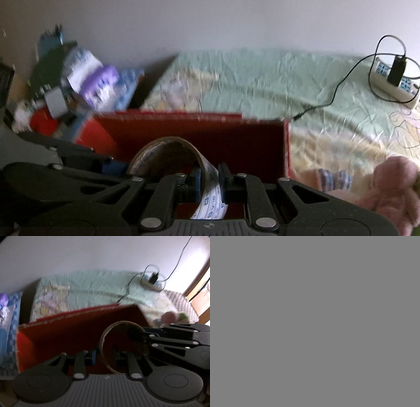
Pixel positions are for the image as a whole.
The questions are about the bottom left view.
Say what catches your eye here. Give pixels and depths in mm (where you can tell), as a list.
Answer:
- pale green sheet [91,284]: 449 mm
- tape ring [118,345]

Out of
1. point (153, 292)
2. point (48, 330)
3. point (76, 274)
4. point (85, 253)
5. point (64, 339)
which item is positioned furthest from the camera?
point (153, 292)

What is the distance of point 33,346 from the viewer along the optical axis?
0.200 meters

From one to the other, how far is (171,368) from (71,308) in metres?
0.360

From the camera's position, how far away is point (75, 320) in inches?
7.90

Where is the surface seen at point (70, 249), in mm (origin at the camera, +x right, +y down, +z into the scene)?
(-187, -366, 352)

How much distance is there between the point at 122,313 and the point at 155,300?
36.3 cm

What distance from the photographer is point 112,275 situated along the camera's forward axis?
21.08 inches

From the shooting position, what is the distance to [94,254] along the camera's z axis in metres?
0.428

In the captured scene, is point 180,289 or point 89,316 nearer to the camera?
point 89,316

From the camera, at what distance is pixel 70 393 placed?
0.139 ft

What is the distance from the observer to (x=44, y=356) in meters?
0.236

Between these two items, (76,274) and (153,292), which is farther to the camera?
(153,292)

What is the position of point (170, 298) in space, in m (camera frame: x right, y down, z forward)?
(0.657, -0.260, 0.860)

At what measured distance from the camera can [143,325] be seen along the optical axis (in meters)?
0.241

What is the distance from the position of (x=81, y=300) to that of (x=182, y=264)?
1.007 meters

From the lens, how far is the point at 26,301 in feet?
1.572

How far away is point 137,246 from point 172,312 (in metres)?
0.440
